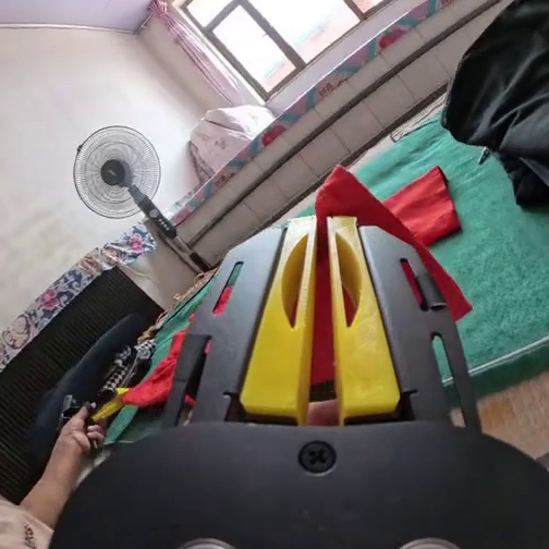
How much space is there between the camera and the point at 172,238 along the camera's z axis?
256.2cm

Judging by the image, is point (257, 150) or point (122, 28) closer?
point (257, 150)

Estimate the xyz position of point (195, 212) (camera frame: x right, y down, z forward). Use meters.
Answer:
(-0.759, -0.564, 2.833)

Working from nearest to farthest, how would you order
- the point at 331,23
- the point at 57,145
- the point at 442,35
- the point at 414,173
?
the point at 414,173
the point at 442,35
the point at 57,145
the point at 331,23

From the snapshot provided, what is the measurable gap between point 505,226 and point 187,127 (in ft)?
16.18

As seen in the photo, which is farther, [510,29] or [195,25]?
[195,25]

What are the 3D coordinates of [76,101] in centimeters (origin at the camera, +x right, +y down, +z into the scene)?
(-251.2, -194.4, 296.1)

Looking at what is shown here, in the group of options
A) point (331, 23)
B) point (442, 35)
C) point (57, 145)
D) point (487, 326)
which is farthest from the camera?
point (331, 23)

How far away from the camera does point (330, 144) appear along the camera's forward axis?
87.54 inches

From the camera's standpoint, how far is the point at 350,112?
2.04 metres

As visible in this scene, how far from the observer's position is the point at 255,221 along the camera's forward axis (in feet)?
9.06

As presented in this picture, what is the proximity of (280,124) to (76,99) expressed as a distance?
278.5cm

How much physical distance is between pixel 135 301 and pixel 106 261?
39.9 centimetres

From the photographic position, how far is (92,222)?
8.371 feet

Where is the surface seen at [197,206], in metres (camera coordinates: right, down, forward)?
(-0.731, -0.618, 2.791)

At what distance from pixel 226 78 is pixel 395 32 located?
3.81 metres

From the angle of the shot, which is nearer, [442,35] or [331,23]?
[442,35]

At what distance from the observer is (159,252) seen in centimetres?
289.9

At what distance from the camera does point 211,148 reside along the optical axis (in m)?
3.93

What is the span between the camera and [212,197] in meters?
2.71

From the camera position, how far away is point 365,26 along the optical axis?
3.70 meters

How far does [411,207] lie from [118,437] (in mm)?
1349

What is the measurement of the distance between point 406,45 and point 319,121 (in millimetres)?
897
